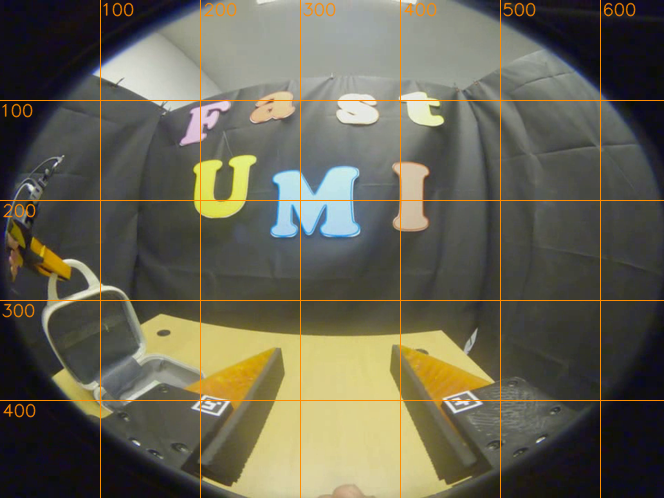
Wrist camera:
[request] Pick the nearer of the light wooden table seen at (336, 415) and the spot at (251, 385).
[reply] spot at (251, 385)
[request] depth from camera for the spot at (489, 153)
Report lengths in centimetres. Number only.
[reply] 63.7
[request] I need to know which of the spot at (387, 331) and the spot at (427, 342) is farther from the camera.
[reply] spot at (387, 331)
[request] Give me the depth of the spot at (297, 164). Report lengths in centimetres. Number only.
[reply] 79.4
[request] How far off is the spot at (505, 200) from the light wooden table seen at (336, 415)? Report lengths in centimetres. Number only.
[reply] 87.2
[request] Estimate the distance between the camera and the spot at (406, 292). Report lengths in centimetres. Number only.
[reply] 74.6
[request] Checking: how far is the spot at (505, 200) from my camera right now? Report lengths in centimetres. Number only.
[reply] 58.7
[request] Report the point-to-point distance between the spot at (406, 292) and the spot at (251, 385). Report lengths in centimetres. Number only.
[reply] 73.3
